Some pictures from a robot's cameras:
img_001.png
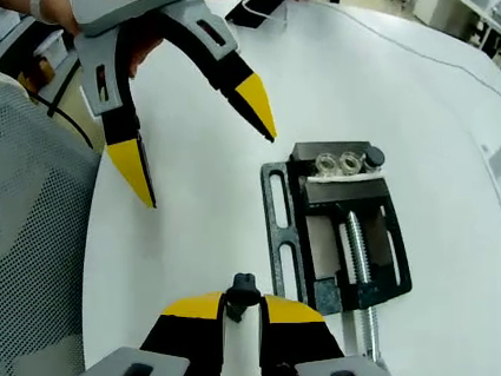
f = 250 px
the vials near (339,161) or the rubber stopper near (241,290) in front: The rubber stopper.
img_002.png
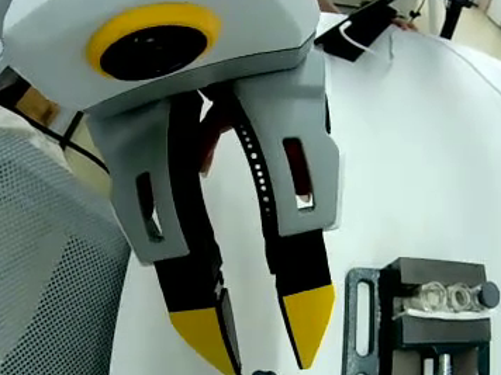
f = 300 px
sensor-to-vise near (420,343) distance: 148 millimetres.
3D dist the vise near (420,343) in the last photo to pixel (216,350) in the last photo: 132 millimetres.
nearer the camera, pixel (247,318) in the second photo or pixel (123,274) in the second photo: Pixel (247,318) in the second photo.
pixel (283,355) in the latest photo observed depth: 190 millimetres.
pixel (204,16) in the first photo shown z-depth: 145 millimetres.
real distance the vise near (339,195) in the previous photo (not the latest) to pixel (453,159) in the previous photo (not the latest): 250 millimetres.
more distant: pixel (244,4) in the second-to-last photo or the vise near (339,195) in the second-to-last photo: Pixel (244,4) in the second-to-last photo.
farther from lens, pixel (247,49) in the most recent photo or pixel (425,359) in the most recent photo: Pixel (425,359) in the most recent photo.
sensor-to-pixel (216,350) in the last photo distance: 111 millimetres.
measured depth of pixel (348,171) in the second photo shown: 278 millimetres.
